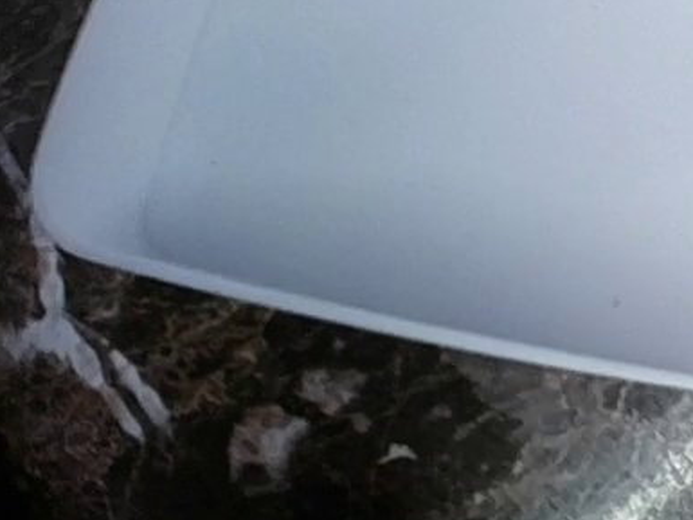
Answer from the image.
(1) Depth of the spot at pixel [252, 353] from the viewer, in cm?
Solution: 10.2
(2) Let me know the depth of the spot at pixel [200, 346]. [cm]
Solution: 10.2
(3) closest to cam between the spot at pixel [112, 128] and the spot at pixel [22, 215]?
Solution: spot at pixel [112, 128]
(4) Tell me the distance from the viewpoint to the spot at pixel [292, 4]. [cm]
Solution: 10.7
(5) what depth is the spot at pixel [254, 355] at
[cm]
Solution: 10.2
(6) What distance is the spot at pixel [53, 470] from the camera at, in cm?
Solution: 9.9
